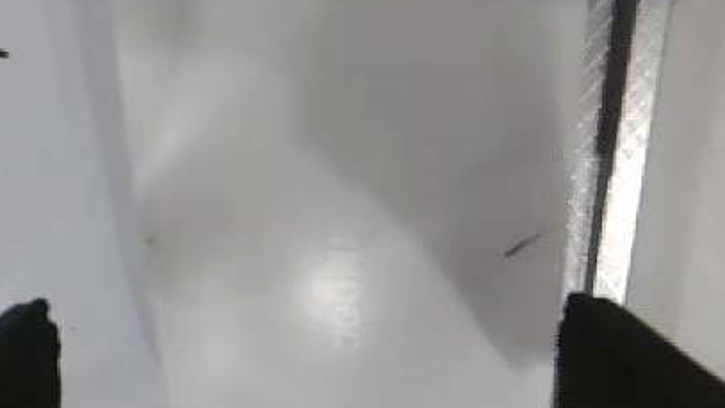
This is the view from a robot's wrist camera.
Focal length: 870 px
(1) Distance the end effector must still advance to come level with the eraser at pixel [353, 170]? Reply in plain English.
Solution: The along-axis distance from the fingertips to the eraser at pixel [353, 170] works out to 0.4 in.
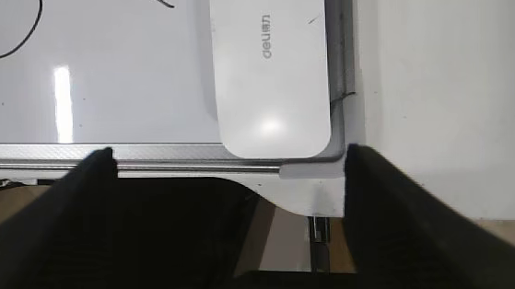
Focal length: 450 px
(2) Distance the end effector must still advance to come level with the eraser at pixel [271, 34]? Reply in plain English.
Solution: The along-axis distance from the fingertips to the eraser at pixel [271, 34] works out to 5.0 in.
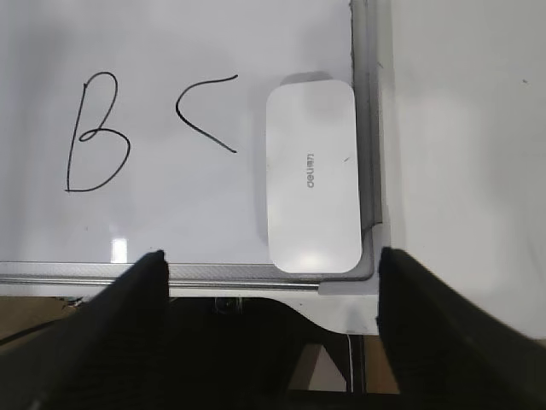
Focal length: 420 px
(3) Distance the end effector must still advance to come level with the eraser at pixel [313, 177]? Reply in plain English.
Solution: The along-axis distance from the fingertips to the eraser at pixel [313, 177] works out to 6.1 in.
